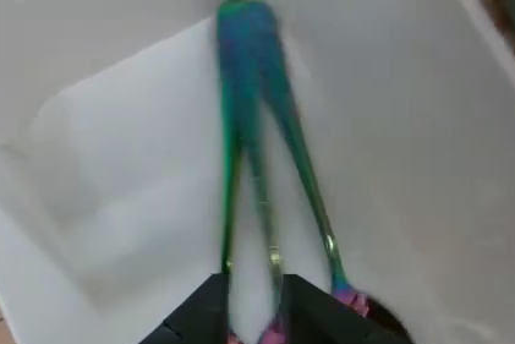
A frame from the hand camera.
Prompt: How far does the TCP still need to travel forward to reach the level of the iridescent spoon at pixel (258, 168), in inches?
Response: 2.7 inches.

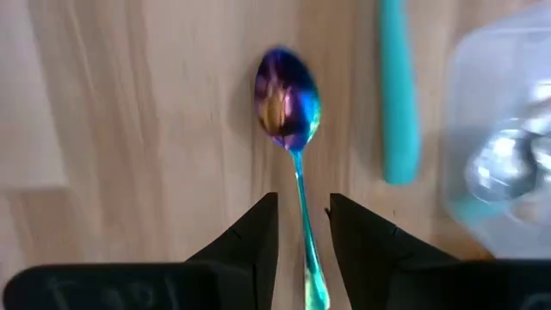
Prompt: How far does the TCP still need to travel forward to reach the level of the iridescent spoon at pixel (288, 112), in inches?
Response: 1.5 inches.

